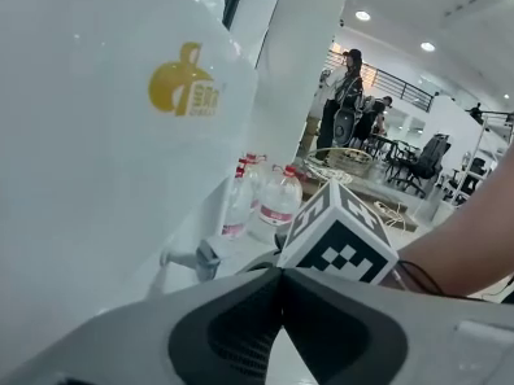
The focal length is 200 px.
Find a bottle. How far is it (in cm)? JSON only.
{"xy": [282, 197], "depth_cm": 123.1}
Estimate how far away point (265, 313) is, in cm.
8.7
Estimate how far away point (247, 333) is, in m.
0.072
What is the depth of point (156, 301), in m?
0.063
